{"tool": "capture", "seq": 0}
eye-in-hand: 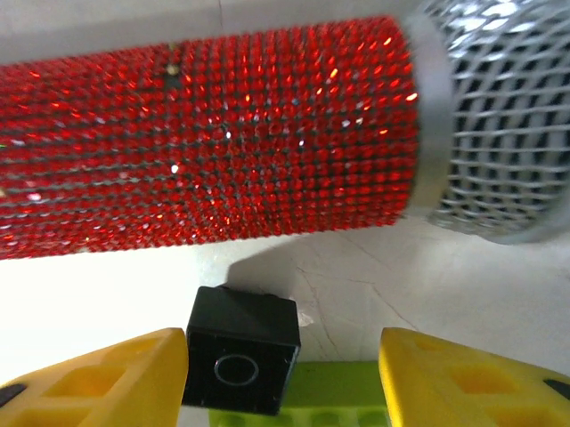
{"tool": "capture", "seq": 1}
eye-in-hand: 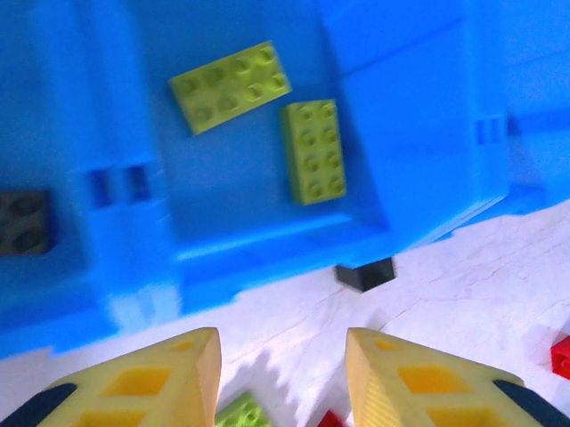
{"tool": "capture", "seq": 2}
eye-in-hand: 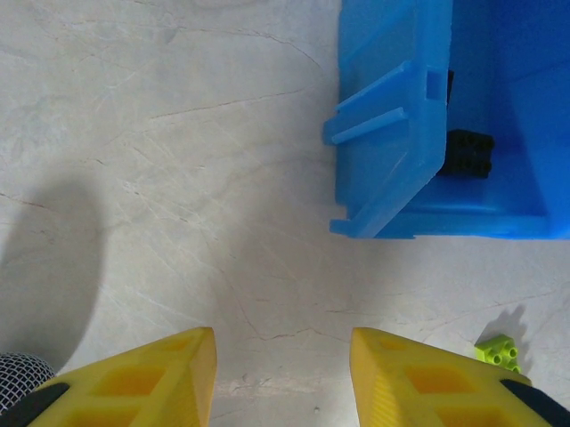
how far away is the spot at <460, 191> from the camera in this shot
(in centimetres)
roughly 26.2 centimetres
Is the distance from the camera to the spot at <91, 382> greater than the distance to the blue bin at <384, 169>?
no
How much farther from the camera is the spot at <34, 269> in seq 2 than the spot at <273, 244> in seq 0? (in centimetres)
9.0 centimetres
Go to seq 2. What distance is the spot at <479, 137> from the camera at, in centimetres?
roughly 24.7 centimetres
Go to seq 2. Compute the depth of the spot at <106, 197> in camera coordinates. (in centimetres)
roughly 20.9 centimetres
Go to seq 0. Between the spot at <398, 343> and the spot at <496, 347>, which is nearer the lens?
the spot at <398, 343>
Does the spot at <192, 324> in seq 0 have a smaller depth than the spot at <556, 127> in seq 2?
yes
